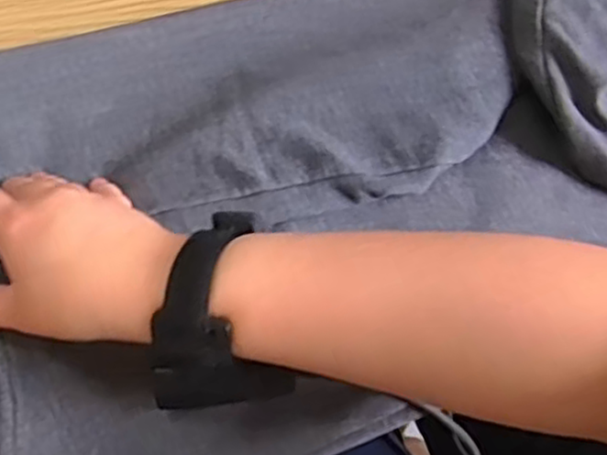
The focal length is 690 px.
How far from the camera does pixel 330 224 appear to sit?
419 millimetres

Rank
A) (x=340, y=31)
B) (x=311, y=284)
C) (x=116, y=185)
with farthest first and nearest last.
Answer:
(x=340, y=31) > (x=116, y=185) > (x=311, y=284)

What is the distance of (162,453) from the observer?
364 millimetres

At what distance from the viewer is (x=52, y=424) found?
1.211ft

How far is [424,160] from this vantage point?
1.356 feet

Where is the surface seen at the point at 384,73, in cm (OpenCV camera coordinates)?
(5.3, -10.0, 43.3)

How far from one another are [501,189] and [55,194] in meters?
0.260

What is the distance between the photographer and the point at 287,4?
47.7cm

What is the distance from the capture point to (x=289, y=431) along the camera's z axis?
376 millimetres

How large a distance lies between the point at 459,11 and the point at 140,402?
0.324 m

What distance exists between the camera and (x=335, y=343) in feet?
0.942

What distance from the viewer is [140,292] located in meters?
0.308

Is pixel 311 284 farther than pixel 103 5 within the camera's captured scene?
No

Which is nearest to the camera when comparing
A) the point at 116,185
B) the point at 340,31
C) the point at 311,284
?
the point at 311,284

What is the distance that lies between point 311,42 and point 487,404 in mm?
275

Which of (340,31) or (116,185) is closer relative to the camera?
(116,185)

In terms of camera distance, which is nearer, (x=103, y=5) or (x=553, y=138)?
(x=553, y=138)

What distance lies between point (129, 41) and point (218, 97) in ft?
0.250

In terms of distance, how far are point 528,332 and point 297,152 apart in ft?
0.640

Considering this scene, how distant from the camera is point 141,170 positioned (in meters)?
0.420

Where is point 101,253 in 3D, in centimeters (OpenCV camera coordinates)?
(-9.2, 1.0, 32.0)

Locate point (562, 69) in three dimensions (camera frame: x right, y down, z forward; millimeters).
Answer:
(164, -101, 422)

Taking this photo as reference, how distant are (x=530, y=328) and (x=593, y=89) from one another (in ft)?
0.702
